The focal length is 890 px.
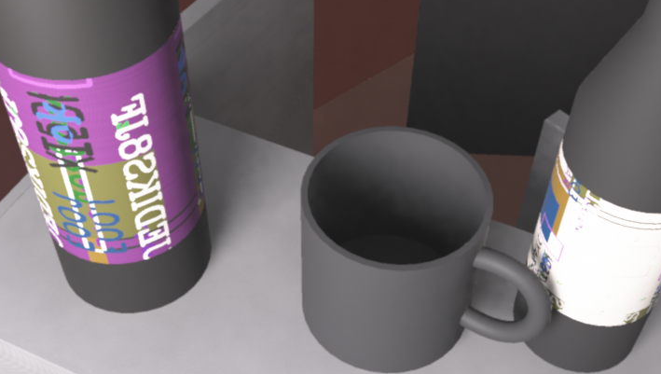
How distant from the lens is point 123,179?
36.7 cm

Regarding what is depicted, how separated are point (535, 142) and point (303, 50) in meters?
0.208

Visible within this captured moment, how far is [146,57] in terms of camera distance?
33.3cm

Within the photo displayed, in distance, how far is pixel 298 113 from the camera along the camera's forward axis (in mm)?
795

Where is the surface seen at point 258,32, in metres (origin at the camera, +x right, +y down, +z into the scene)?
(-0.054, -0.116, 0.671)

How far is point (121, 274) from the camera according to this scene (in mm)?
412

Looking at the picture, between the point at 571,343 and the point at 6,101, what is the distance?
0.264 m

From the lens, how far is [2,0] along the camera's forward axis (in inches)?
11.86

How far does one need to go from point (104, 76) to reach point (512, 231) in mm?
241

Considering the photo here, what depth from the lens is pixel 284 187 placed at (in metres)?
0.492

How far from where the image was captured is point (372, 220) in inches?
17.97

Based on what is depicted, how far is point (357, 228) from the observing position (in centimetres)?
45.8

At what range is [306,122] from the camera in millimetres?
817

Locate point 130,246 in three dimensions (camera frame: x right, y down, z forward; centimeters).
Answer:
(-8.9, 2.7, 39.8)

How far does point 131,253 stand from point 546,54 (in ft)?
1.288

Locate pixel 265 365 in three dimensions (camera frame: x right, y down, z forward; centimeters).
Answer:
(-3.1, 8.4, 41.7)
